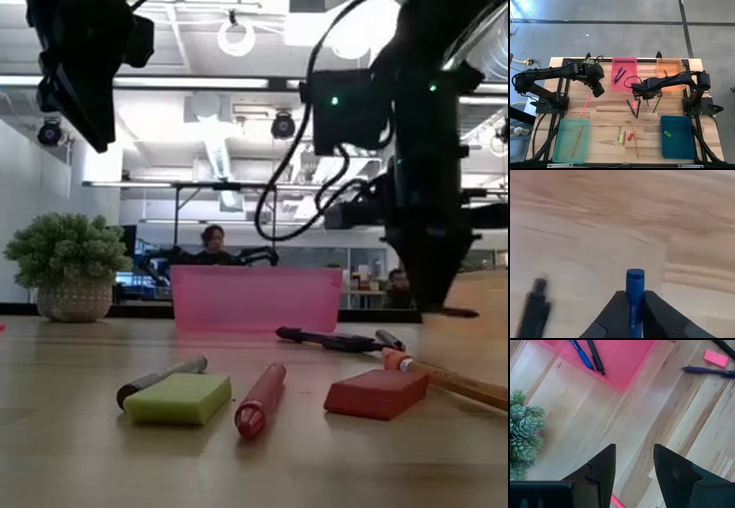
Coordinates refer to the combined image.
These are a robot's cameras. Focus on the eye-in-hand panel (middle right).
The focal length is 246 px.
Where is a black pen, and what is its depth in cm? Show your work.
Pixel: (530, 315)
Edge pixels: (522, 314), (546, 320)
Span in the image = sqrt((546 - 522)^2 + (320 - 314)^2) = 25 px
True span: about 1.3 cm
Distance = focal length * true span / span in the image = 246 * 1.3 / 25 = 12.8 cm
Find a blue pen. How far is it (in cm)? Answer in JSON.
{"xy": [633, 285], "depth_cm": 10.2}
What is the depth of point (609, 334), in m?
0.068
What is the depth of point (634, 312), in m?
0.097
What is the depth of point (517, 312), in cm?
13.4
